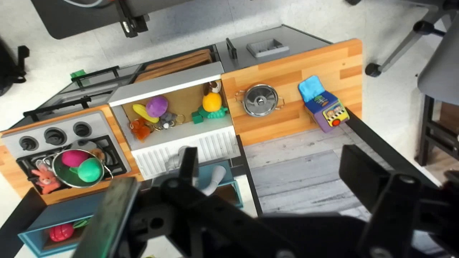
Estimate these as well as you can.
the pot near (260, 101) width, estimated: 3.9 inches.
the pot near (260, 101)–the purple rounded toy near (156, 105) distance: 12.5 inches.
